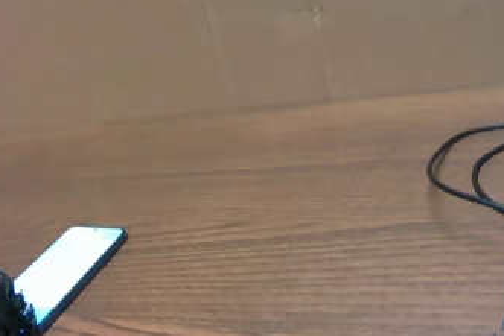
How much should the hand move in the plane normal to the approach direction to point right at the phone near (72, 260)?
Left 7.2 inches / down 9.2 inches.
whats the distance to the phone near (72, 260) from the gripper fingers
16.3 inches.
